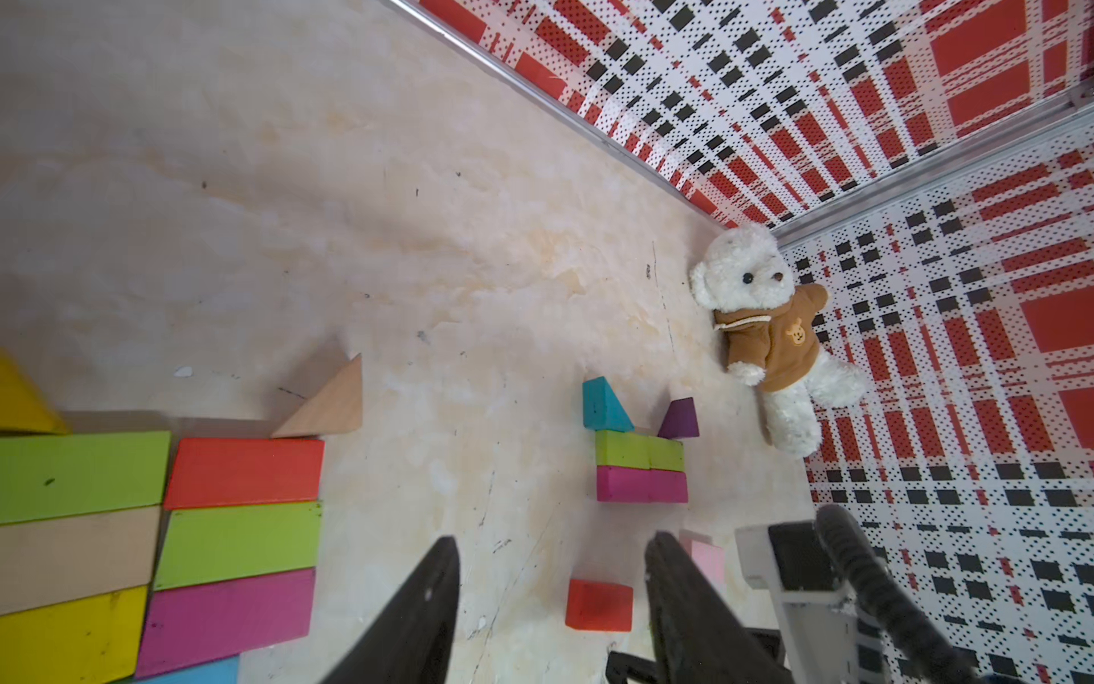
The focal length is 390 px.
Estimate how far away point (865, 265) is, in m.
0.67
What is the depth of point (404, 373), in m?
0.27
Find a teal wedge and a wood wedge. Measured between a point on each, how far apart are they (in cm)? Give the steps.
Teal wedge: pixel (604, 405), depth ≈ 34.3 cm
Wood wedge: pixel (325, 402), depth ≈ 20.6 cm
Offset across the image ≈ 17.0 cm
Depth offset = 34.3 − 20.6 = 13.7 cm
Straight-line distance = √(offset across the image² + depth offset²) = √(17.0² + 13.7²) = 21.8 cm
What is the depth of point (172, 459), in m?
0.18
